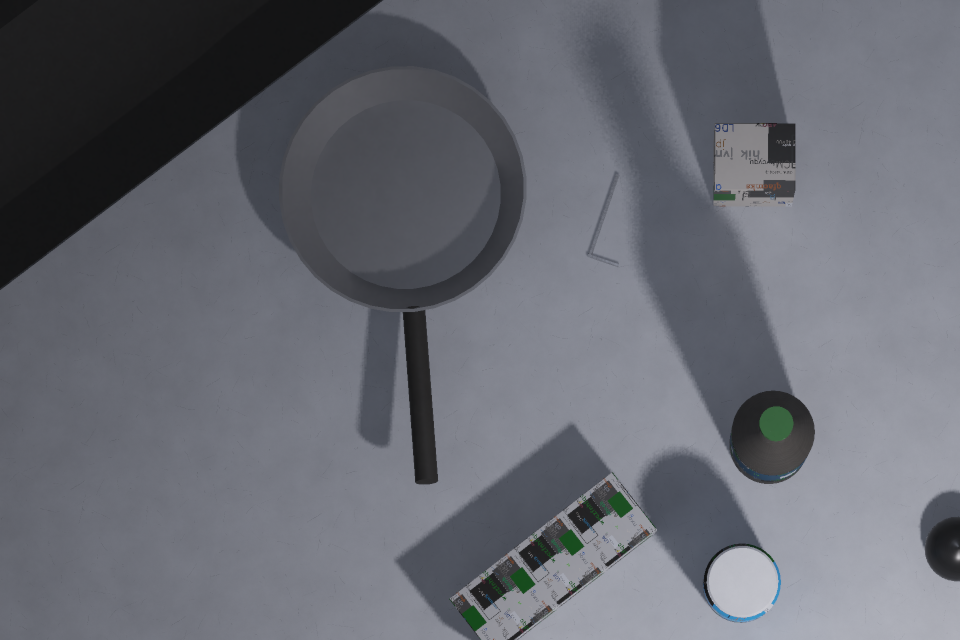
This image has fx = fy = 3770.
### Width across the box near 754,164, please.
0.08 m

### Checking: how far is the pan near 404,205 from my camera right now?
3.67 m

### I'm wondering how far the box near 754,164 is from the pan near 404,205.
0.36 m

